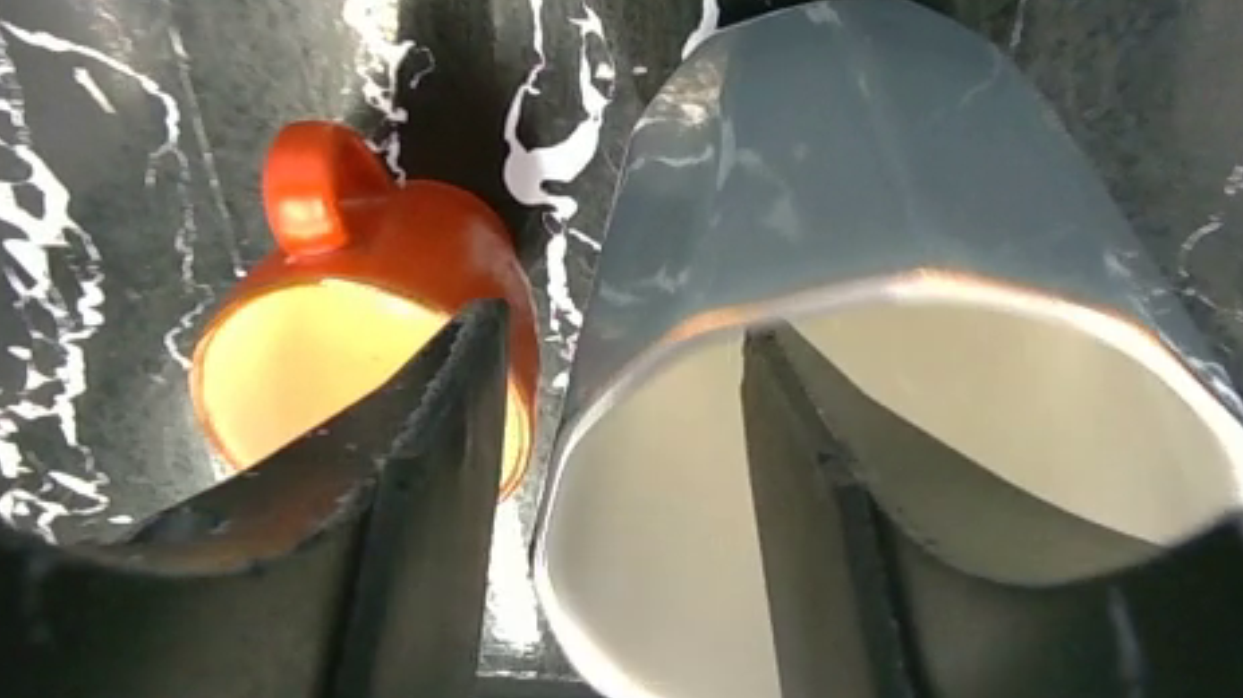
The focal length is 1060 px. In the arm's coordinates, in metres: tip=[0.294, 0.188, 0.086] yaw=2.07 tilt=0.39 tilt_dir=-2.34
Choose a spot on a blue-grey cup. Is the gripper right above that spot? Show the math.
Blue-grey cup: at (847, 175)
Going straight down, the gripper lands at: (620, 338)
Gap right in the picture ≈ 0.028 m
Gap up in the picture ≈ 0.033 m
Picture right, in the arm's axes = (cos(yaw), sin(yaw)) = (cos(2.07), sin(2.07)) = (-0.479, 0.878)
Picture up, in the arm's axes = (-sin(yaw), cos(yaw)) = (-0.878, -0.479)
Move = gap right × picture right + gap up × picture up = 0.028 × (-0.479, 0.878) + 0.033 × (-0.878, -0.479) = (-0.042, 0.009) m
Target = tip + move = (0.294, 0.188) + (-0.042, 0.009) = (0.252, 0.197) m
Distance to move = √((-0.042)² + 0.009²) = 0.043 m
Lined up (within 0.02 m)? 0.043 ≥ 0.02, so no
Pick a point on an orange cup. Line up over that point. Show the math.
Orange cup: at (382, 259)
Going straight down, the gripper lands at: (620, 338)
Gap right in the picture ≈ -0.045 m
Gap up in the picture ≈ -0.008 m (measured in the arm's xy plane; from this camera angle, the point appears above the landing spot)
Picture right, in the arm's axes = (cos(yaw), sin(yaw)) = (cos(2.07), sin(2.07)) = (-0.479, 0.878)
Picture up, in the arm's axes = (-sin(yaw), cos(yaw)) = (-0.878, -0.479)
Move = gap right × picture right + gap up × picture up = -0.045 × (-0.479, 0.878) + (-0.008) × (-0.878, -0.479) = (0.029, -0.036) m
Target = tip + move = (0.294, 0.188) + (0.029, -0.036) = (0.323, 0.152) m
Distance to move = √(0.029² + (-0.036)²) = 0.046 m
Already lined up (within 0.02 m)? 0.046 ≥ 0.02, so no
